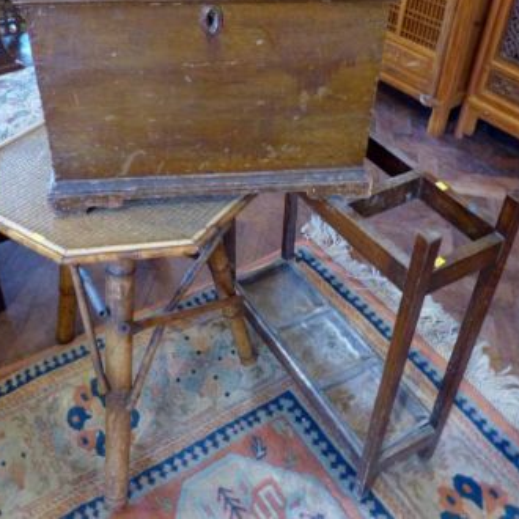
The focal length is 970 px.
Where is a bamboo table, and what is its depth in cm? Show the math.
Location: (120, 257)
Edges: (32, 131), (126, 502)
Span in the image = sqrt((126 - 32)**2 + (502 - 131)**2) = 383 px
Actual span ~ 59.8 cm
Distance from the camera = focal length * actual span / span in the image = 970 * 59.8 / 383 = 151.5 cm
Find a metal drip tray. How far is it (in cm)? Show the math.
Location: (324, 353)
Edges: (253, 272), (398, 439)
Span in the image = sqrt((398 - 253)**2 + (439 - 272)**2) = 221 px
Actual span ~ 44.6 cm
Distance from the camera = focal length * actual span / span in the image = 970 * 44.6 / 221 = 195.8 cm
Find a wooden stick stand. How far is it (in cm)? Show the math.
Location: (409, 310)
Edges: (359, 489), (428, 175)
Span in the image = sqrt((428 - 359)**2 + (489 - 175)**2) = 321 px
Actual span ~ 51.6 cm
Distance from the camera = focal length * actual span / span in the image = 970 * 51.6 / 321 = 155.9 cm
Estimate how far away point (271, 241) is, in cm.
237.8
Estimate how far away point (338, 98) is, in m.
1.464
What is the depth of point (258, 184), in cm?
151.0
